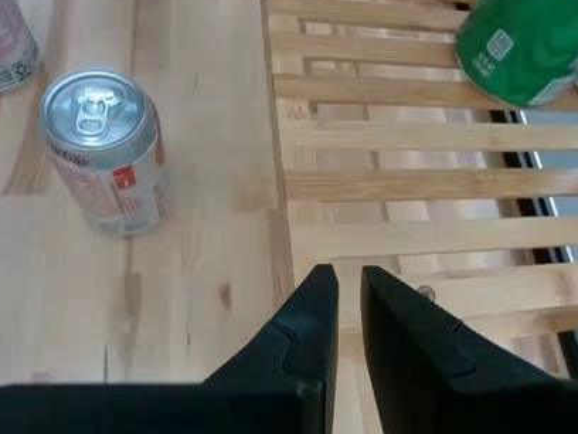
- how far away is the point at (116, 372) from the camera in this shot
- About 0.318 meters from the camera.
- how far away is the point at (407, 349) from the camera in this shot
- About 0.071 meters from the camera.
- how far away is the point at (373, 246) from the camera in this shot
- About 0.200 meters from the camera.
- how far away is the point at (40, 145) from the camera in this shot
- About 0.369 meters from the camera.
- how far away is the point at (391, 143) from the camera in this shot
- About 0.223 meters from the camera.
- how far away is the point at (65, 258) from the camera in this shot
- About 0.341 meters from the camera.
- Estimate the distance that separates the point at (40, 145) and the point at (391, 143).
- Around 0.286 meters.
